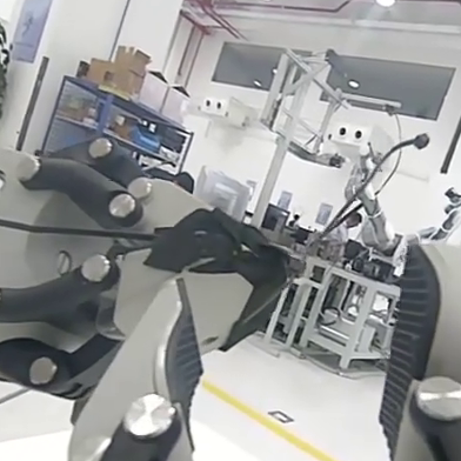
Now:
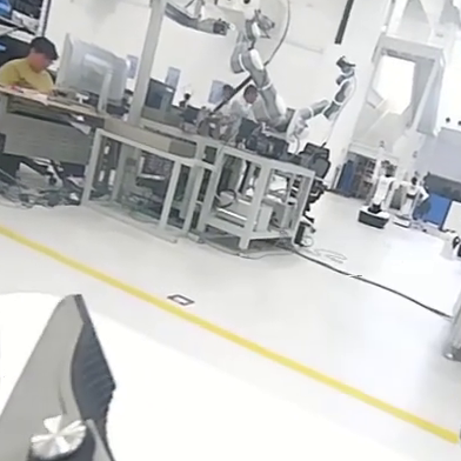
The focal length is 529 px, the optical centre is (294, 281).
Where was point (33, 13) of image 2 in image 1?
[176, 148]
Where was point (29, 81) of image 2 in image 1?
hidden
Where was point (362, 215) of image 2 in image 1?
out of view
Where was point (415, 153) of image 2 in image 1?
out of view
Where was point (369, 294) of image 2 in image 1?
out of view
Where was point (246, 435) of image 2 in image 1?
out of view
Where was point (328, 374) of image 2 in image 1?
out of view
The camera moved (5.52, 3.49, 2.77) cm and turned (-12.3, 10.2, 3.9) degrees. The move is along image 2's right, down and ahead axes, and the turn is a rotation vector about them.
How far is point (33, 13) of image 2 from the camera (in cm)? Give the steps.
Same point in image 1: (176, 148)
Lens distortion: small
With the camera's turn undone = (176, 148) rotated by (12.3, -10.2, -3.9) degrees = (42, 18)
Disparity in x = 42 - 33 = 9 px, too small to triangulate
Depth ~ 450.4 cm
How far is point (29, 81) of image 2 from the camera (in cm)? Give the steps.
Same point in image 1: hidden, so can't triangulate
Depth ~ 386.0 cm
